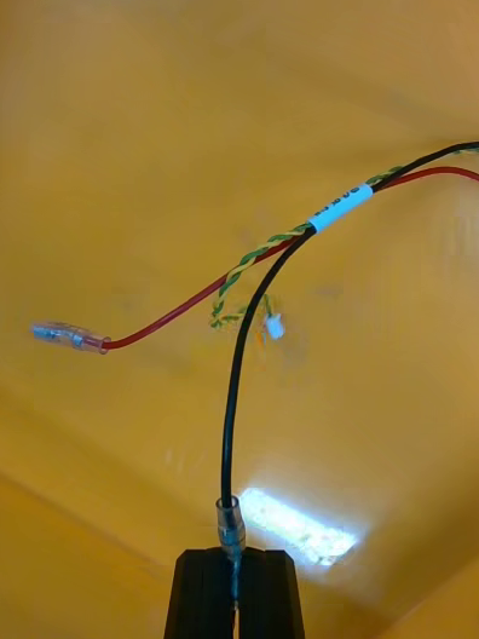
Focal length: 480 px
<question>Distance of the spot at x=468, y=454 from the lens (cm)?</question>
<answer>About 19.7 centimeters.</answer>
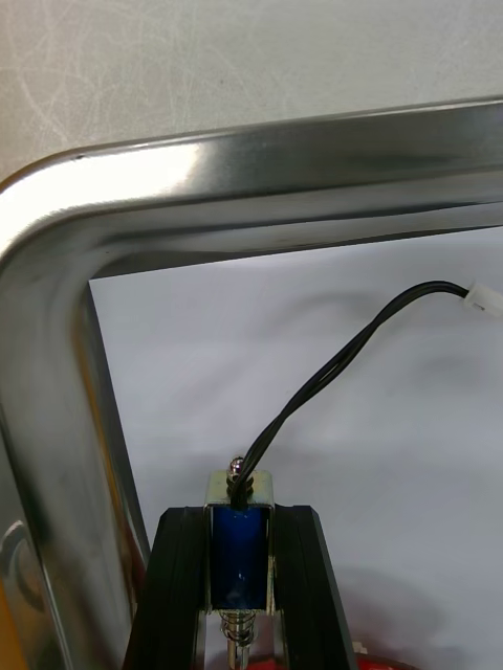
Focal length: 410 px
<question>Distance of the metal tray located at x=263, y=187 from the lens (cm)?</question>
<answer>About 7.3 centimeters.</answer>
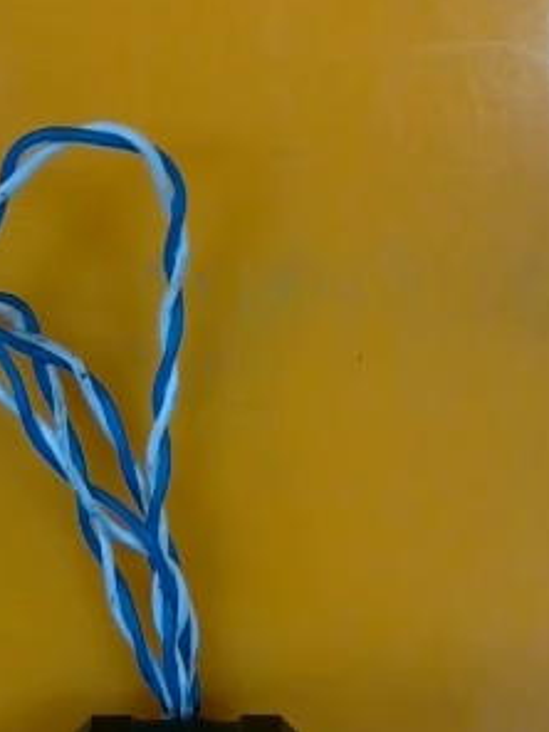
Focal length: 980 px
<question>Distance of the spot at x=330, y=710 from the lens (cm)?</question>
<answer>About 11.0 centimeters.</answer>
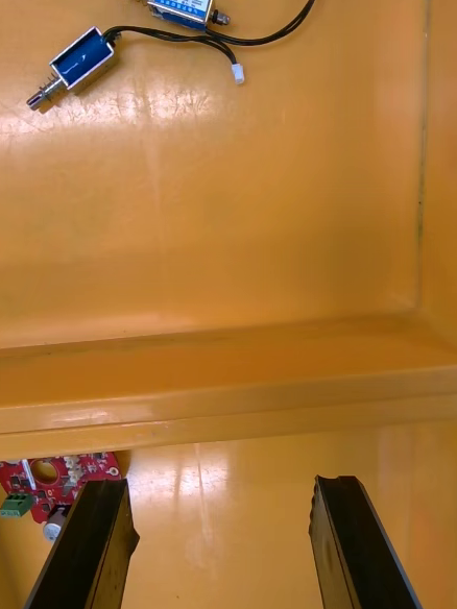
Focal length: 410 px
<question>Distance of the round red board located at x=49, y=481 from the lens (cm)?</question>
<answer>About 27.8 centimeters.</answer>
